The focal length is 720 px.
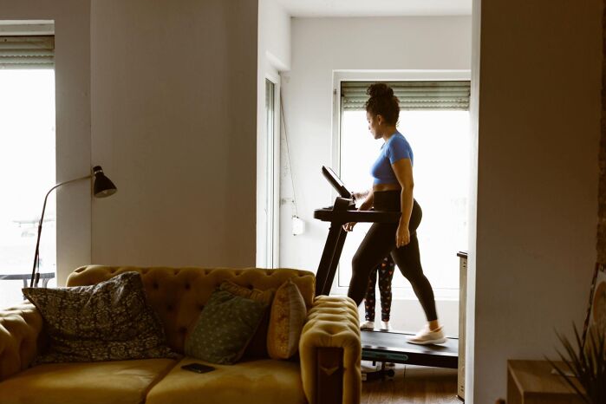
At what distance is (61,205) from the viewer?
4.34 m

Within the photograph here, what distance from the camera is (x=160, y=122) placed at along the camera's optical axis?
4.40 m

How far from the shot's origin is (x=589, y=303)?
3.21 meters

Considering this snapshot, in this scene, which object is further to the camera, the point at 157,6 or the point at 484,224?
the point at 157,6

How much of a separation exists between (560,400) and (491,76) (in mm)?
1501

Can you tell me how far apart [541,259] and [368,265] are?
138 centimetres

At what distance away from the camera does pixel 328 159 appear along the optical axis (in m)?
5.73

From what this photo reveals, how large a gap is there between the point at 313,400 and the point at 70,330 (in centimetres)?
120

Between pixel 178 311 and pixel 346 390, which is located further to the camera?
pixel 178 311

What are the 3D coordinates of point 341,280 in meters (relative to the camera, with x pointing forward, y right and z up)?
(5.86, 0.31, -0.64)

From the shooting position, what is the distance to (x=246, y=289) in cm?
342

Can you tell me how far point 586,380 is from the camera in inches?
81.5

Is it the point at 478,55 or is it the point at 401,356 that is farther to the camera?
the point at 401,356

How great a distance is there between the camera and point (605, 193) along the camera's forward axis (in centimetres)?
326

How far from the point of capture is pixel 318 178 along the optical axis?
5.73 m

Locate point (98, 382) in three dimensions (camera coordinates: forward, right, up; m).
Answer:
(2.88, -0.82, -0.73)

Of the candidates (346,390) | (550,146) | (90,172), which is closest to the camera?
(346,390)

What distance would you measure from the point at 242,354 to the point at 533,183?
1573 millimetres

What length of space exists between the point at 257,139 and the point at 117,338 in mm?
1571

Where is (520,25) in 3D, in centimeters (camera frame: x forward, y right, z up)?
(340, 102, 83)

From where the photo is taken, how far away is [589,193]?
3.37 meters

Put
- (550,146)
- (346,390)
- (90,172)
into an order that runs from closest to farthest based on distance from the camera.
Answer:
(346,390) < (550,146) < (90,172)

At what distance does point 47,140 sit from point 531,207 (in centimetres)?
289
